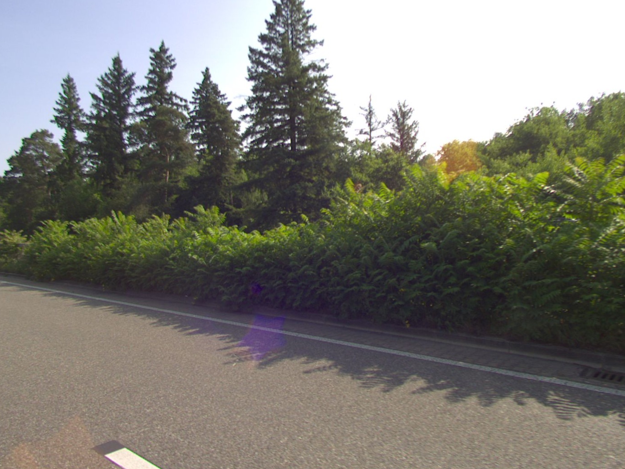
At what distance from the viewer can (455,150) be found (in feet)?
129

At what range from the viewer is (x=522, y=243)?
20.8ft

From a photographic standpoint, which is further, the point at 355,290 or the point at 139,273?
the point at 139,273

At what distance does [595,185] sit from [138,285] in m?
10.1

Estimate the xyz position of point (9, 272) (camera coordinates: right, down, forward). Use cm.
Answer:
(-1289, 159, 1896)

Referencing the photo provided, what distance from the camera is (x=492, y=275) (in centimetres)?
628

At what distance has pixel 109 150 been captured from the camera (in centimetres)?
6345

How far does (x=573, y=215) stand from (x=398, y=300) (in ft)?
8.85

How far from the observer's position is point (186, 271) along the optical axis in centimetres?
1051

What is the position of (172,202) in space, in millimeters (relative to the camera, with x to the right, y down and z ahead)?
(-18647, -4133, 59614)

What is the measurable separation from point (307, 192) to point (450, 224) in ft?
115

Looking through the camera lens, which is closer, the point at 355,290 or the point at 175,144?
the point at 355,290

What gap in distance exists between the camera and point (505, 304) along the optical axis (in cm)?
626

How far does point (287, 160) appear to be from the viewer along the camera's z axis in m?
41.0

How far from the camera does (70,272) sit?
48.9 ft

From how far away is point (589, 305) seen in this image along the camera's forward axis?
17.9ft

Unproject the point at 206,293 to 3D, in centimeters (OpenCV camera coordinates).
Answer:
(-228, 123, 969)

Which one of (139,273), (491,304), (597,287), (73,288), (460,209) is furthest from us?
(73,288)

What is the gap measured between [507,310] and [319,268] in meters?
3.11

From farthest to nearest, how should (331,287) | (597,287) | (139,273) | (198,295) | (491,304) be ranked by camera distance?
(139,273) → (198,295) → (331,287) → (491,304) → (597,287)

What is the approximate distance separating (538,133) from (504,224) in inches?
1581

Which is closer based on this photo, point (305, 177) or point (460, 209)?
point (460, 209)

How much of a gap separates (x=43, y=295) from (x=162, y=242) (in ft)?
11.6
